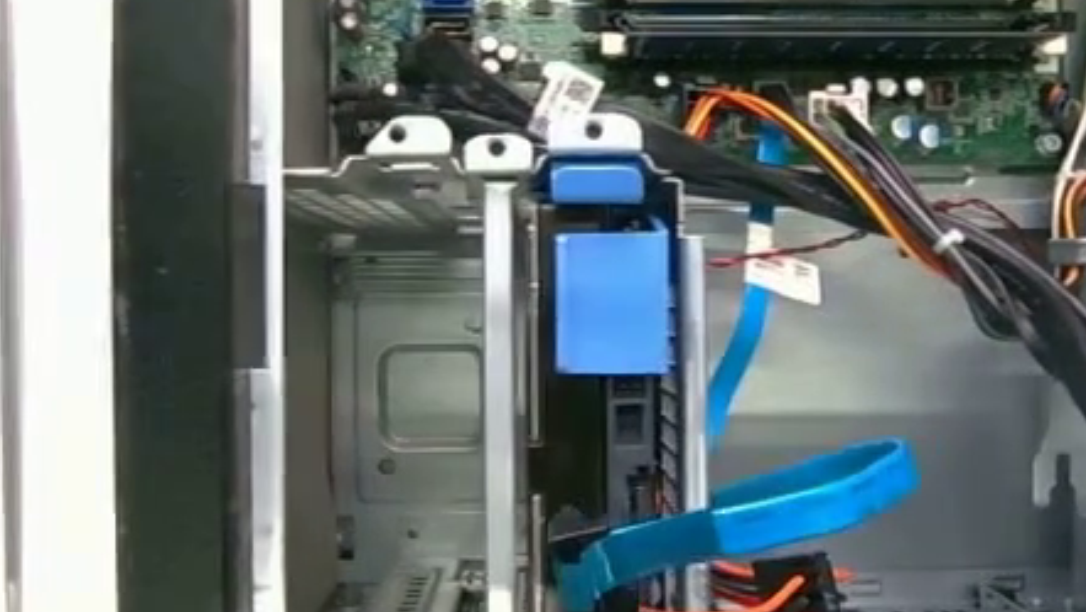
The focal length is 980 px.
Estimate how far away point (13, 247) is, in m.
0.160
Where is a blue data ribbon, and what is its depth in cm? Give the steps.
Pixel: (821, 497)
Edge pixels: (559, 583), (914, 465)
Size in pixels = √((914 − 559)² + (583 − 465)²) = 374 px
Real size ≈ 7.3 cm
Distance = focal length × real size ÷ size in pixels = 980 × 7.3 ÷ 374 = 19.1 cm
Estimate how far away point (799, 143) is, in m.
0.278
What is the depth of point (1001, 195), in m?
0.333
